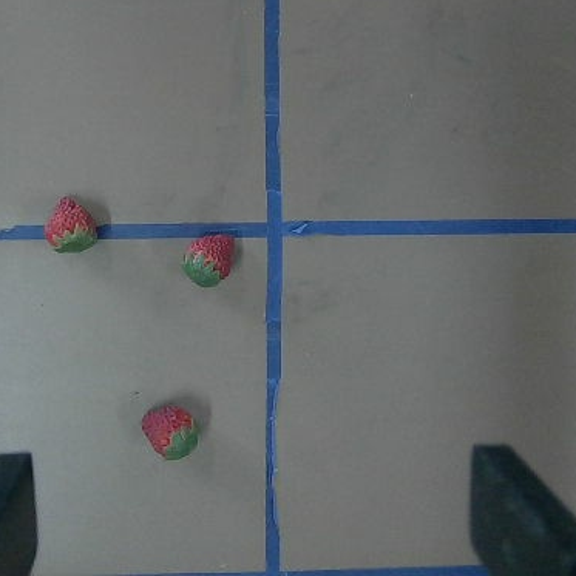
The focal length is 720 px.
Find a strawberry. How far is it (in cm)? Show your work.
Position in the image: (169, 428)
Edge pixels: (159, 407), (183, 456)
Size in the image = sqrt((183 - 159)^2 + (456 - 407)^2) = 55 px
Actual size: about 3.4 cm
Distance from the camera = focal length * actual size / size in the image = 720 * 3.4 / 55 = 44.5 cm
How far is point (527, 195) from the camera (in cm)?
48.5
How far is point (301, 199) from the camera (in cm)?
48.1
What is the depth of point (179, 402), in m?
0.483
